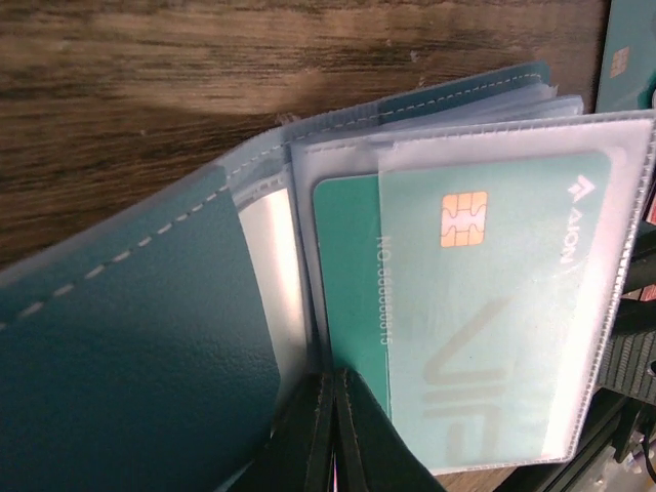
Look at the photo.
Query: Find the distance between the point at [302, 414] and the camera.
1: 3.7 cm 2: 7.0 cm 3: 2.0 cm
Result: 2
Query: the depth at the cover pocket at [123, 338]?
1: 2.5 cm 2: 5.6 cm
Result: 2
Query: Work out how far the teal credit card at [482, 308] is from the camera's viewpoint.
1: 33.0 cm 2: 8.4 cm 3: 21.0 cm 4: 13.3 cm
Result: 2
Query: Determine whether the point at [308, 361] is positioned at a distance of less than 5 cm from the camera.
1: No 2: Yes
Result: 1
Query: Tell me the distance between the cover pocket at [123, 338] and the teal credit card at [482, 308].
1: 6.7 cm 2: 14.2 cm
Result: 1
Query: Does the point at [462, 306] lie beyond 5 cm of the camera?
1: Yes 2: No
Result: 1
